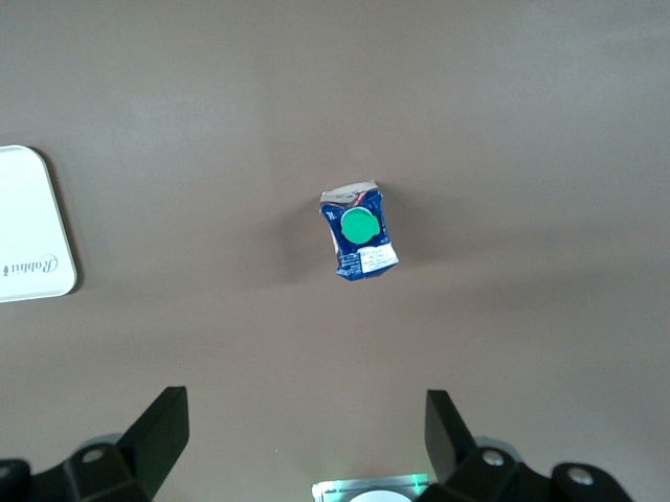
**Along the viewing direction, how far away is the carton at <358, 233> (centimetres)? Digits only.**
37.6

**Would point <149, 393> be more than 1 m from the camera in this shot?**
no

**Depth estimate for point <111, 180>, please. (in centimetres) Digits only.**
57.0

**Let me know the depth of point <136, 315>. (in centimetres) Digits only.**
61.8

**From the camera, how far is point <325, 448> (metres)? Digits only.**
0.667

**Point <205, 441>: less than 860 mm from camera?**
yes

